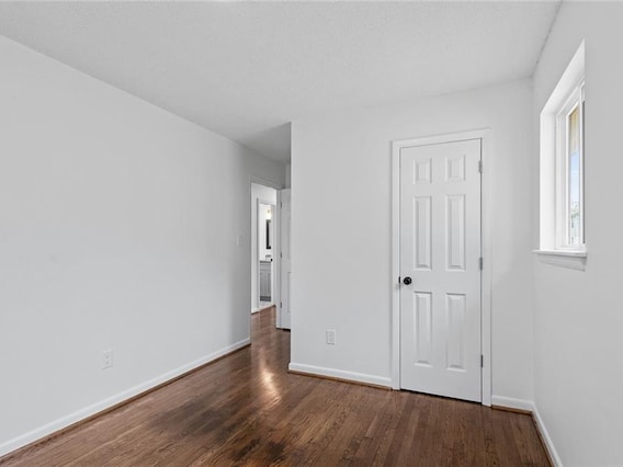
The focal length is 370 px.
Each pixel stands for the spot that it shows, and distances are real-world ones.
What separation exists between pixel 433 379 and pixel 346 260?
3.86 ft

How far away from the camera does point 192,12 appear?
1.92 m

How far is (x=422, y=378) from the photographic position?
2989mm

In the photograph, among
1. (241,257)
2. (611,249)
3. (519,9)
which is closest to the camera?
(611,249)

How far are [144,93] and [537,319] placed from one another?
10.8 ft

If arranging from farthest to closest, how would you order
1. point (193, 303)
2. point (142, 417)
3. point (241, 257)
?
point (241, 257), point (193, 303), point (142, 417)

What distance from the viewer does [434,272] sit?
296 centimetres

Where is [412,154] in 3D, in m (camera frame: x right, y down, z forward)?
(0.82, -0.65, 3.05)

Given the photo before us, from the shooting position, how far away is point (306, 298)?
3.47m

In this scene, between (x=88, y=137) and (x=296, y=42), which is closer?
(x=296, y=42)

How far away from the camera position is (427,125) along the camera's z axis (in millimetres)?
3026

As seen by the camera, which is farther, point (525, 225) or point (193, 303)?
point (193, 303)

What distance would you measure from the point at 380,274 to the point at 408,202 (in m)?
0.65

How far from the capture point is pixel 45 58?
2.35m

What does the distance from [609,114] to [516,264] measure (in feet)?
5.29

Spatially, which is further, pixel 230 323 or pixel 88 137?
pixel 230 323

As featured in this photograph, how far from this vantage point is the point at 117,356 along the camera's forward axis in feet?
9.28

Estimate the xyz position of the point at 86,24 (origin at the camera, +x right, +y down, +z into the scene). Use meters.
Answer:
(-1.23, -1.14, 2.03)

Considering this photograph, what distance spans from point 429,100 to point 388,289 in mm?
1579

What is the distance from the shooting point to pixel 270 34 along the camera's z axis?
2.13m

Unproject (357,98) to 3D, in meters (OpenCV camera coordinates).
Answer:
(0.37, -1.11, 3.06)

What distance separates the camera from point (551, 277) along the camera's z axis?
2118 mm

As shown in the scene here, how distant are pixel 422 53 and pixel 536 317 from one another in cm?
188
